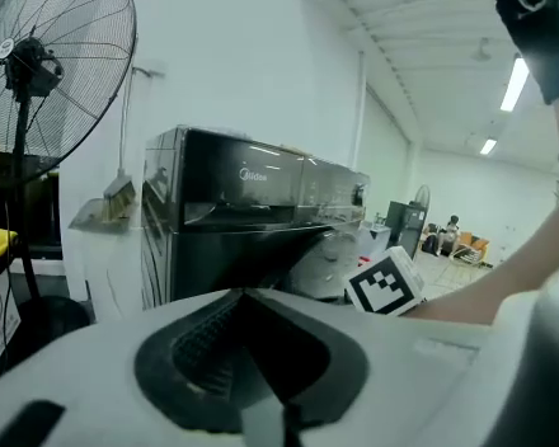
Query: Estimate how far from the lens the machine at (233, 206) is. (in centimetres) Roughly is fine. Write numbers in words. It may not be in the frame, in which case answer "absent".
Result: twenty-five centimetres
